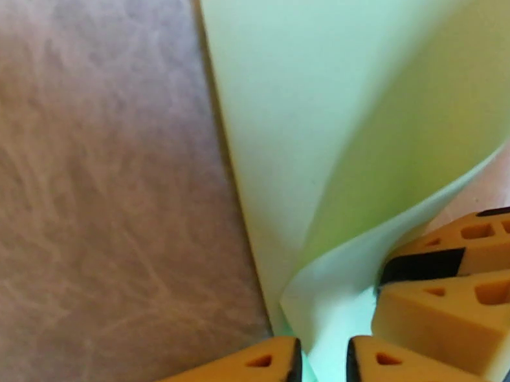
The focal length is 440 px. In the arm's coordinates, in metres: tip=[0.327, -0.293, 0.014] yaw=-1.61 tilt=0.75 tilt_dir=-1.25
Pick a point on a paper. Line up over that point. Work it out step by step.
Paper: at (369, 89)
Spot straight below the gripper: (280, 325)
Error right in the picture: about 0.024 m
Error up in the picture: about 0.052 m
Picture right, in the arm's axes = (cos(yaw), sin(yaw)) = (cos(-1.61), sin(-1.61)) = (-0.039, -0.999)
Picture up, in the arm's axes = (-sin(yaw), cos(yaw)) = (0.999, -0.039)
Move = error right * picture right + error up * picture up = 0.024 * (-0.039, -0.999) + 0.052 * (0.999, -0.039) = (0.051, -0.026) m
New position = tip + move = (0.327, -0.293) + (0.051, -0.026) = (0.378, -0.319) m
Length of the move = sqrt(0.051^2 + (-0.026)^2) = 0.057 m
Lined up to begin with (within 0.02 m)? 0.057 >= 0.02, so no
